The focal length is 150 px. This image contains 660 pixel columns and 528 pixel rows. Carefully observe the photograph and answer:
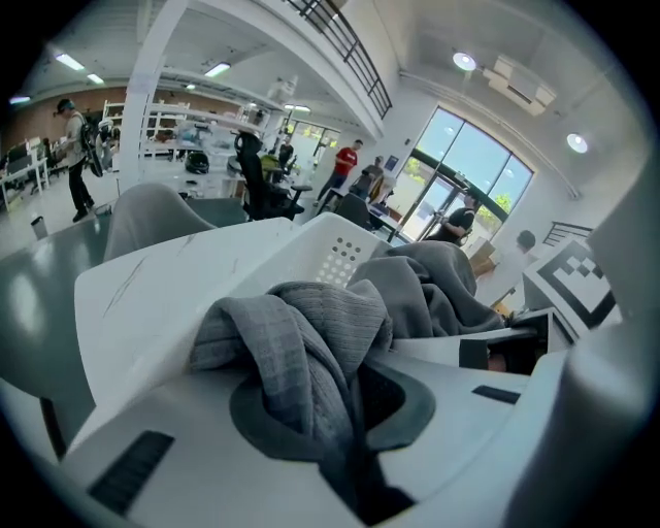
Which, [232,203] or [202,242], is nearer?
[202,242]

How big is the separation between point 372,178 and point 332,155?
2.368 metres

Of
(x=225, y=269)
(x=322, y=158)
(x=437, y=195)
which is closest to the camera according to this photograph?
(x=225, y=269)

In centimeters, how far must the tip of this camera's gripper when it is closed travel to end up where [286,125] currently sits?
334.8

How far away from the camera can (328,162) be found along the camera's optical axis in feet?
15.302

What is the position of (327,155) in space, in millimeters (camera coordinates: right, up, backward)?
(-74, 3750, -4626)

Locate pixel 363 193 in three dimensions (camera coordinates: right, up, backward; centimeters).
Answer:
(77.6, 166.5, -334.1)

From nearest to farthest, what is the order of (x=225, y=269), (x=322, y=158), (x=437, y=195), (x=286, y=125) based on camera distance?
(x=225, y=269)
(x=286, y=125)
(x=437, y=195)
(x=322, y=158)

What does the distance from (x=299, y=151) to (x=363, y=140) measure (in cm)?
263.2

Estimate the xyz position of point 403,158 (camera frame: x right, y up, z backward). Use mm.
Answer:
(2170, 3159, -3785)

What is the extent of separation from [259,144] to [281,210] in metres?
0.661

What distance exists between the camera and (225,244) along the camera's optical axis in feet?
1.276

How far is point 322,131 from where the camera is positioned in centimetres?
473.0

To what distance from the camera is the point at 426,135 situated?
131.63 inches

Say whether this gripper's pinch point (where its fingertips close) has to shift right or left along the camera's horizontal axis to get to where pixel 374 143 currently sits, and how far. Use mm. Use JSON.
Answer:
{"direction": "right", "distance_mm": 1372}

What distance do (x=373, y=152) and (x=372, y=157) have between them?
0.561 feet

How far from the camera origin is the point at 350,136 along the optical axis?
4.185 m

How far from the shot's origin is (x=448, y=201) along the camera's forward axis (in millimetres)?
3712

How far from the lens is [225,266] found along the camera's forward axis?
34.5 centimetres

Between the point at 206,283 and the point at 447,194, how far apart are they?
17.783ft

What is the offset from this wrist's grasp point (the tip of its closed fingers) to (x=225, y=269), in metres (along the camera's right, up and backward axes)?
(-0.263, 0.044, -0.230)

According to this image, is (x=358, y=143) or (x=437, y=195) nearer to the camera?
(x=358, y=143)

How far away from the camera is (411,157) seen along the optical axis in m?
3.750

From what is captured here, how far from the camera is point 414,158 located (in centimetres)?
373.5

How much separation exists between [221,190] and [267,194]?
1621 millimetres

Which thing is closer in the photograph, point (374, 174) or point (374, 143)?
point (374, 174)
